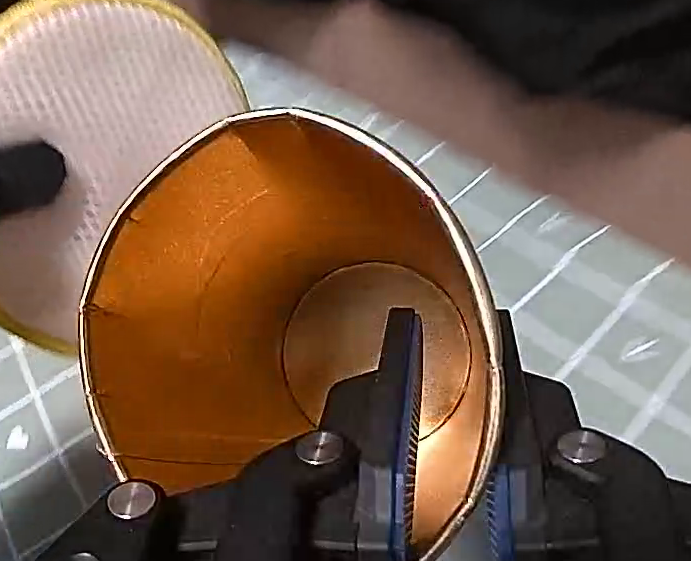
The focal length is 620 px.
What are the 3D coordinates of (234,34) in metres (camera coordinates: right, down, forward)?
(-0.138, -0.283, 0.678)

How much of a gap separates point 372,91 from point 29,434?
0.382 meters

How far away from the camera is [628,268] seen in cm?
34.5

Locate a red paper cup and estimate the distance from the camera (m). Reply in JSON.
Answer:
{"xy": [272, 290], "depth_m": 0.154}

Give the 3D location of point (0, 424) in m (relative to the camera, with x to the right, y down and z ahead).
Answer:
(-0.206, 0.093, 0.320)

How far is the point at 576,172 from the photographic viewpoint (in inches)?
14.67

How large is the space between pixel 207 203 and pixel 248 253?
18mm

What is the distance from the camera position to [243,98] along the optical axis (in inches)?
7.46

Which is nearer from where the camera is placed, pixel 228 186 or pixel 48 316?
pixel 228 186

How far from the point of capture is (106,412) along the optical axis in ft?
0.413

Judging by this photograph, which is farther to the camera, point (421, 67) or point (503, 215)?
point (421, 67)

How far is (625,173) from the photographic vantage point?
341 millimetres

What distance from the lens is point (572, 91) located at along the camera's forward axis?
0.313 metres

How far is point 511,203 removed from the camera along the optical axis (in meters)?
0.404

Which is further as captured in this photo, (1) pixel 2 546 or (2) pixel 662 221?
(2) pixel 662 221

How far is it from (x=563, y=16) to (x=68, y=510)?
36.5 centimetres

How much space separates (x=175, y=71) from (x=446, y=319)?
0.105m

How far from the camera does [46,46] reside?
14.5 centimetres
